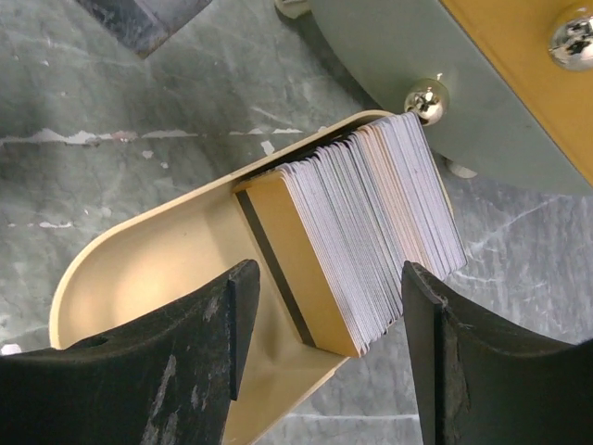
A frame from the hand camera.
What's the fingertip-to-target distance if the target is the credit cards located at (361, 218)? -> 3.7 cm.
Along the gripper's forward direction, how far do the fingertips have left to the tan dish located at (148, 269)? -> 1.7 cm.
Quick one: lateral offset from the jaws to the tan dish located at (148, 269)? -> 8.2 cm to the left.
